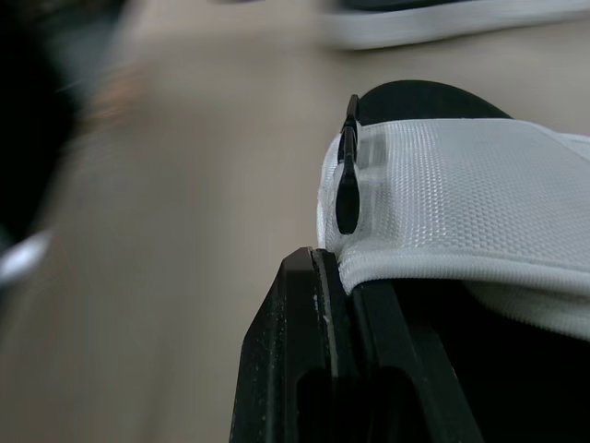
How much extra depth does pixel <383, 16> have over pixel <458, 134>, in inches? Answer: 5.9
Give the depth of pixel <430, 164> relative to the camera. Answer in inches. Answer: 3.4
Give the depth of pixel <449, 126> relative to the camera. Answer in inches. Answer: 4.3
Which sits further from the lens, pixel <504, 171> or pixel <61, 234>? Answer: pixel <61, 234>
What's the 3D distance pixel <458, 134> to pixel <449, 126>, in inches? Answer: 0.2
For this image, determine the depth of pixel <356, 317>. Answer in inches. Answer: 2.4
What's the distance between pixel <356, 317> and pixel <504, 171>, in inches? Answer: 2.2
